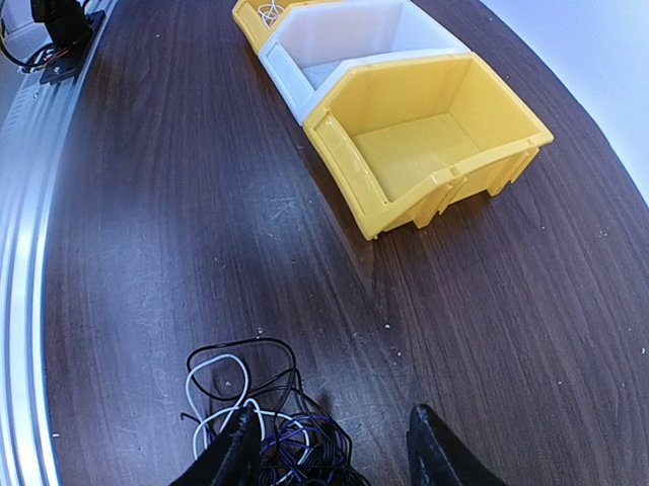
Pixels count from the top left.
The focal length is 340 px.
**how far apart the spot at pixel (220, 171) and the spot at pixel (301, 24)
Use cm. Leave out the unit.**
17.6

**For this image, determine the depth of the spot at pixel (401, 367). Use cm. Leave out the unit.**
22.8

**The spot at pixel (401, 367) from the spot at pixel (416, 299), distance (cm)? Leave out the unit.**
5.3

